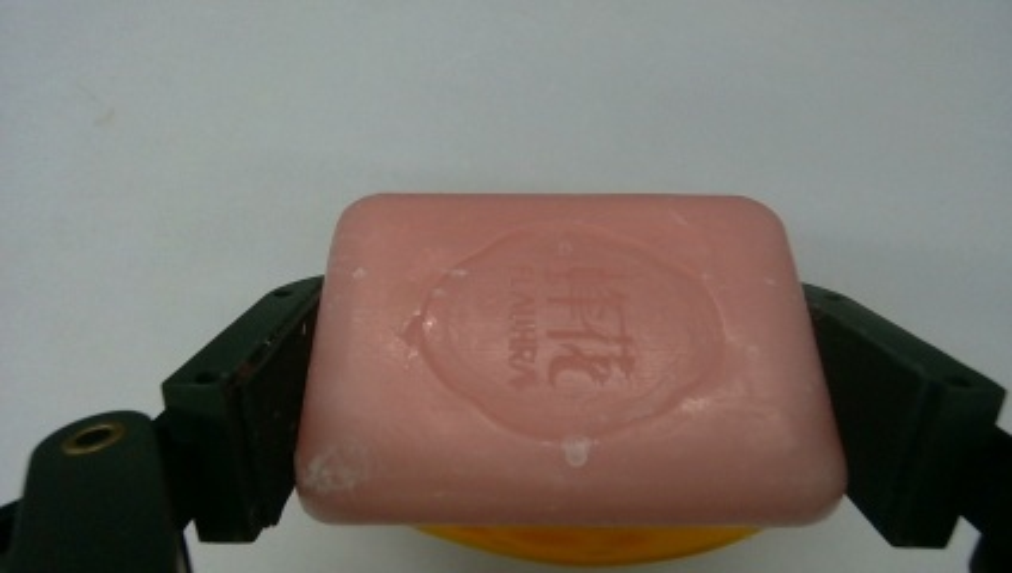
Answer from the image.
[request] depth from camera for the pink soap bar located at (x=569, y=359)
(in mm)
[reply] 73
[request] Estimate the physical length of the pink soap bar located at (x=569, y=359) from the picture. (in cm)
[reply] 7.4
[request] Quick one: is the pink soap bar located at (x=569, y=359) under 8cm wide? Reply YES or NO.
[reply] YES
